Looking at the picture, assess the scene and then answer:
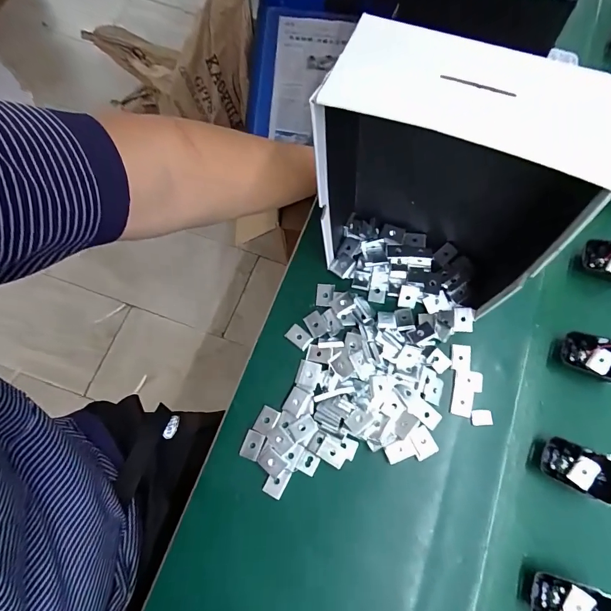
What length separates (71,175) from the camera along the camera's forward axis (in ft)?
0.881

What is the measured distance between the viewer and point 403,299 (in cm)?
42.6

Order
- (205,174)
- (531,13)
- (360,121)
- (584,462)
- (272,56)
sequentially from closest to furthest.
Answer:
(360,121) < (205,174) < (584,462) < (531,13) < (272,56)

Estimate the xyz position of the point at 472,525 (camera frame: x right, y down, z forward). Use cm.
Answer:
(17.0, 22.3, 35.6)

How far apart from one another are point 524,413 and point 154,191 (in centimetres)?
42.6

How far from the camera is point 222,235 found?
3.986 feet

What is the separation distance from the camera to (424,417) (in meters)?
0.382

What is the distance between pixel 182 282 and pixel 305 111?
2.022 feet

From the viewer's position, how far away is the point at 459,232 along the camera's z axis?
43.6cm

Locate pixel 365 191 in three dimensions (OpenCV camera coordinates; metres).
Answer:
(0.067, -0.125, 0.404)

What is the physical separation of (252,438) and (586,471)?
0.347 meters

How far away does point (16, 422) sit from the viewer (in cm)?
30.2

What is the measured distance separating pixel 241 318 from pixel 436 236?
2.746 feet

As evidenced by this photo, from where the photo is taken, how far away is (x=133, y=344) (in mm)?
1167

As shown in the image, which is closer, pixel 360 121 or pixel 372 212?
pixel 360 121

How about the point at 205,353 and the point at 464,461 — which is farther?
the point at 205,353

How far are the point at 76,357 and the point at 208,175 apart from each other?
1.035 meters

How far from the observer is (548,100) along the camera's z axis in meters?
0.256

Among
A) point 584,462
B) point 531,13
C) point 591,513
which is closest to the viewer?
point 584,462

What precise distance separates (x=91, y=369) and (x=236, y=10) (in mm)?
1071

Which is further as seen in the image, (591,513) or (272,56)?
(272,56)

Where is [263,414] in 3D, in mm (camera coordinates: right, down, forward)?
(-44, 119, 405)

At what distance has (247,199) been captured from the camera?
36.1 cm
